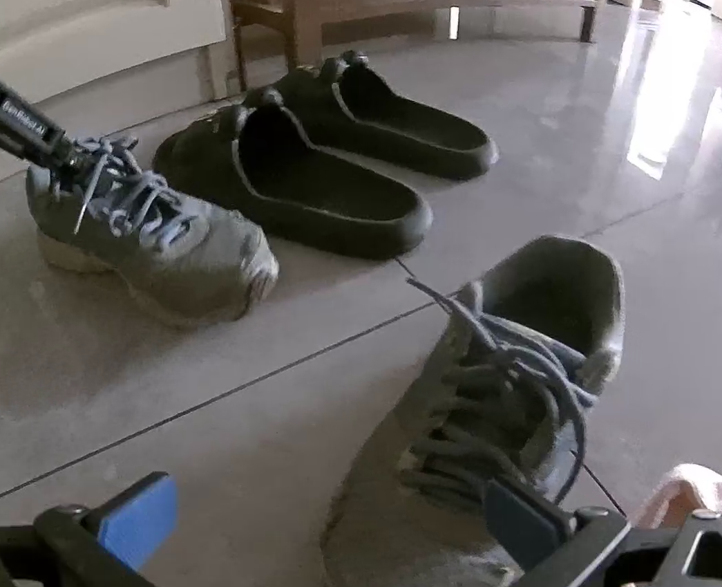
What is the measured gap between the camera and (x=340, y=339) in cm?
31.9

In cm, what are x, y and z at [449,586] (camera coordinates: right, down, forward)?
(3.5, 10.9, 16.9)

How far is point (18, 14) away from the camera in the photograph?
376 millimetres

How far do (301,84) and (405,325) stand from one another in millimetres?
283

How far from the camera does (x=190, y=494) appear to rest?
0.242 m

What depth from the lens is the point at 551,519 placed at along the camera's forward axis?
3.58 inches

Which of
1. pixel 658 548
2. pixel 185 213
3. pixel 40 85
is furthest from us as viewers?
pixel 40 85

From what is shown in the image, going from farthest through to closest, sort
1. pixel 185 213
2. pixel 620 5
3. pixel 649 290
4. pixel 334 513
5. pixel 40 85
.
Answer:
pixel 620 5 > pixel 40 85 > pixel 649 290 > pixel 185 213 > pixel 334 513

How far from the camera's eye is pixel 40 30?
40.2cm

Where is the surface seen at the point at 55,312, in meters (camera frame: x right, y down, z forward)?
(-0.227, 0.009, 0.335)

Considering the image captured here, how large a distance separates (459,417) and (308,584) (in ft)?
0.350

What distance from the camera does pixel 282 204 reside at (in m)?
0.376

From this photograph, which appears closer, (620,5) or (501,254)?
(501,254)

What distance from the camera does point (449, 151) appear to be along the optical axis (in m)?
0.443

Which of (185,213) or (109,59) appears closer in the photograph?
(185,213)

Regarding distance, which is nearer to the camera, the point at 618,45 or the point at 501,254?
the point at 501,254

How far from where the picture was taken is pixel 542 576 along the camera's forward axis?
0.065 meters

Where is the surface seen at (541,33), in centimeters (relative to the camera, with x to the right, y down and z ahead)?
(34.6, -50.4, 85.0)

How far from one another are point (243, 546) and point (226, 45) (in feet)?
1.802

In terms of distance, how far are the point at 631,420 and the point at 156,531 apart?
27.6cm

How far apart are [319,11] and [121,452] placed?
543 millimetres

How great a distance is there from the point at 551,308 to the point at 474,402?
0.290ft

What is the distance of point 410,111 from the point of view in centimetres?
49.7
